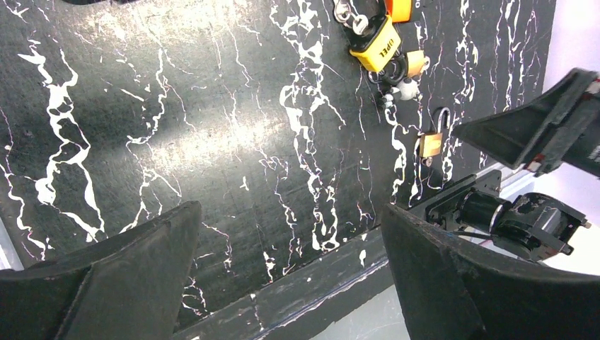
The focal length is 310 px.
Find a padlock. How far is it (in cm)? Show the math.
Location: (373, 46)
Edge pixels: (359, 60), (392, 25)
Size in pixels = sqrt((392 - 359)^2 + (60 - 25)^2) = 48 px
True size ≈ 4.7 cm
Distance from the camera = focal length * true size / size in pixels = 310 * 4.7 / 48 = 30.4 cm
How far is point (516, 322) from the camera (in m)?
0.060
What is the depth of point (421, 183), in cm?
45.6
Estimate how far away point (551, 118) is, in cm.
27.2
